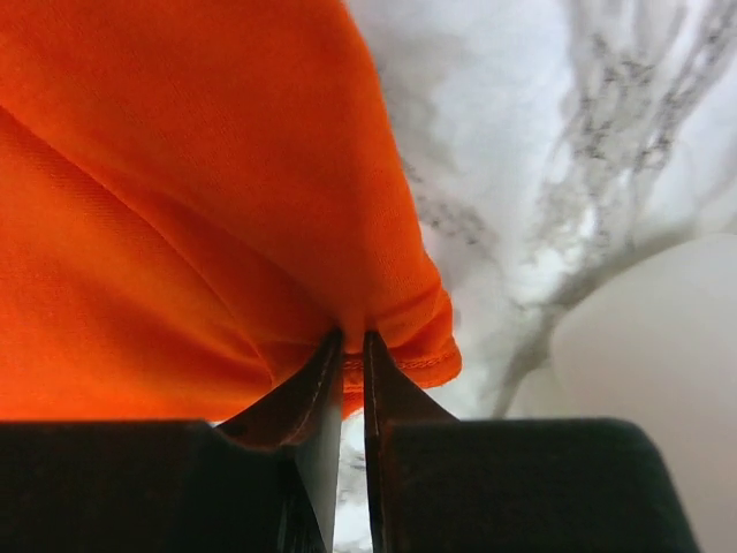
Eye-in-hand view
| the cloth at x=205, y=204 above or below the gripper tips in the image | above |
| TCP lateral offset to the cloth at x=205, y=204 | 0.033 m left |
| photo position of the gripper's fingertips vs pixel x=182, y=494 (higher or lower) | higher |
